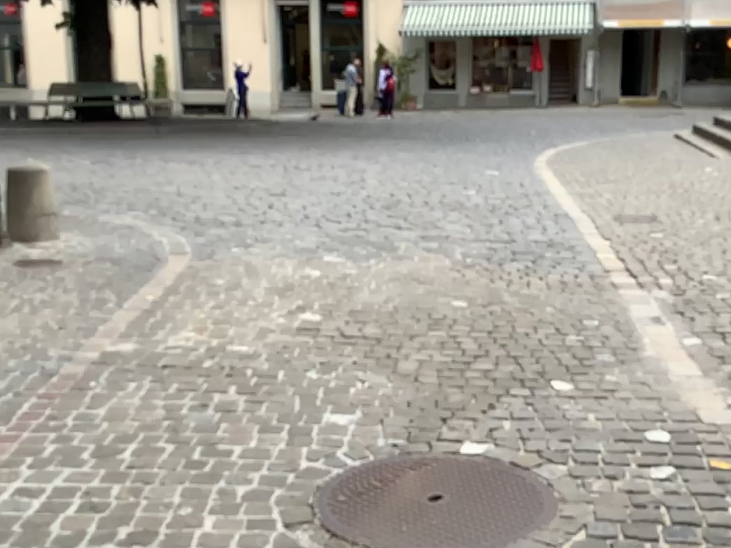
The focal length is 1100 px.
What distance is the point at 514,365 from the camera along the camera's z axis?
14.3 feet

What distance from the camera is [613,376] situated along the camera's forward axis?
4.19 metres

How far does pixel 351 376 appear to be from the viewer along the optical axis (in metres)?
4.24

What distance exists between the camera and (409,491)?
10.5ft

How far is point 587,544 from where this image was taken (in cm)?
287

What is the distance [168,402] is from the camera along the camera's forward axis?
394cm

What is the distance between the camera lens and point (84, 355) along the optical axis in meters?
4.45

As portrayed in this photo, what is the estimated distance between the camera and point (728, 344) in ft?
14.9

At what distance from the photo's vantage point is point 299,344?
4.62m
